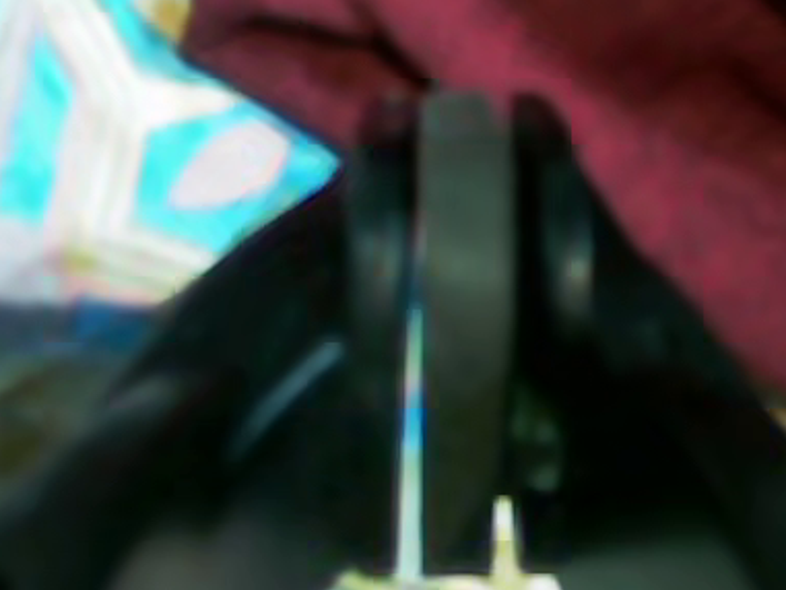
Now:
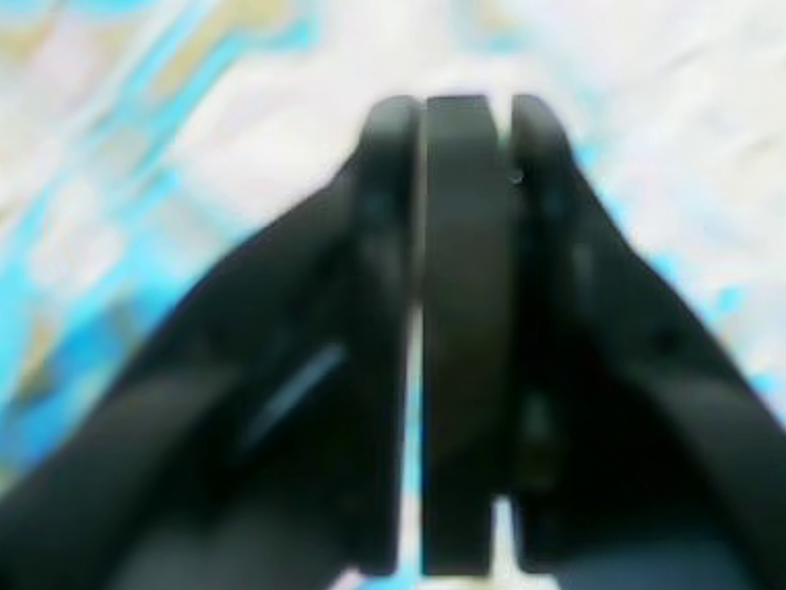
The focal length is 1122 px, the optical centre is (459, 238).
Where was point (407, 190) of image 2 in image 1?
on the gripper
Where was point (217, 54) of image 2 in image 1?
out of view
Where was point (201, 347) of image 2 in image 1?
on the gripper
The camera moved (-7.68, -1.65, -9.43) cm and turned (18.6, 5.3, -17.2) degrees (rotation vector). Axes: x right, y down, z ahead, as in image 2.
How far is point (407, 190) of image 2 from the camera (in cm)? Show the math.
Match in image 1: it moves with the camera, so can't triangulate
Depth ≈ 10.1 cm
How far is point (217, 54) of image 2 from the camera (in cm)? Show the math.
Match in image 1: out of view, so can't triangulate
Depth ≈ 18.7 cm
